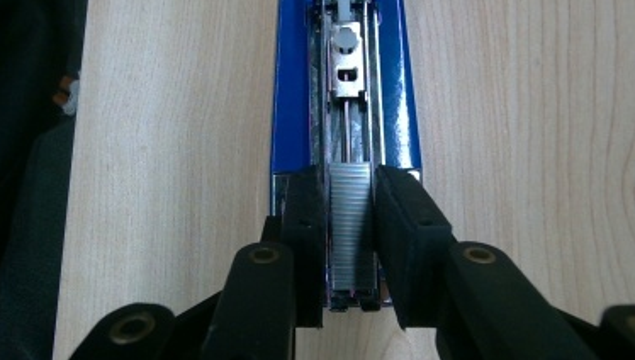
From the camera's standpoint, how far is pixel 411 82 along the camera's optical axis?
139 mm

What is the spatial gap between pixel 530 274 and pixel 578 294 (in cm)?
1.9

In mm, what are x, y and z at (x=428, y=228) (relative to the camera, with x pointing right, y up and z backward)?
(21, -9, -71)

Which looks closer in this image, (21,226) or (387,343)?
(387,343)

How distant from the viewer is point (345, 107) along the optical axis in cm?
12.1

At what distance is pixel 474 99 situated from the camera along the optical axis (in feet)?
0.486

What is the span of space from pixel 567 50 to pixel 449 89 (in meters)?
0.052

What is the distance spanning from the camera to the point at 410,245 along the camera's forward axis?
2.87 inches

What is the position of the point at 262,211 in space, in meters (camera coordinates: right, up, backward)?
(-0.022, -0.012, -0.147)

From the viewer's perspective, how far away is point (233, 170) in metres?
0.149

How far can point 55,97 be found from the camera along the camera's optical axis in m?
0.223

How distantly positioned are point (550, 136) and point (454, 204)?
48mm

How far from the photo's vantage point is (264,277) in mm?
63

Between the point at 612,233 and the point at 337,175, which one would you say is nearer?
the point at 337,175

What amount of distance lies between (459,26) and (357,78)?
0.064 metres

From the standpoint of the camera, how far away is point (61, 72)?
0.749 feet

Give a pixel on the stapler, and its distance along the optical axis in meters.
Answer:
(343, 97), 0.119 meters
